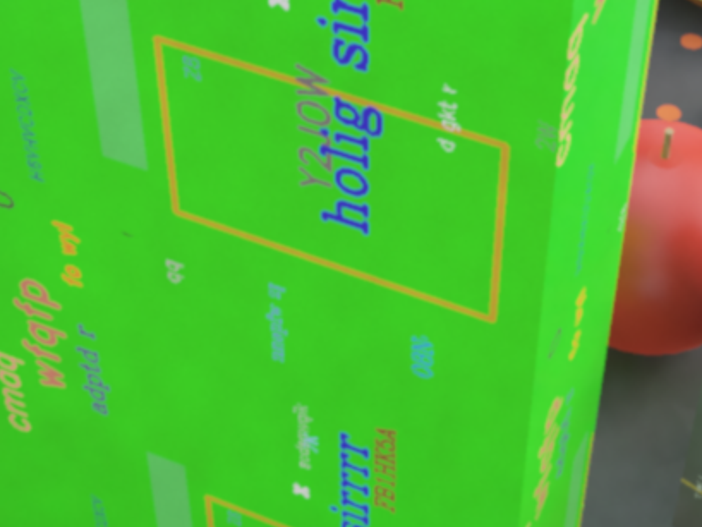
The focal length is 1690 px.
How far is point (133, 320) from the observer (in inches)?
13.99

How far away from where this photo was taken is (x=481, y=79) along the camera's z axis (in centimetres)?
26.6

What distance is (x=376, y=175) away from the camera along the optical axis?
0.958ft

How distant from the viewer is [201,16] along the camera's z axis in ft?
0.93

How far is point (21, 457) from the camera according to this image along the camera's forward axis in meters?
0.42

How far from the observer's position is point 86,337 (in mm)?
368

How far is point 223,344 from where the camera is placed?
347mm

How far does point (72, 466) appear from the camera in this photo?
40.9 centimetres
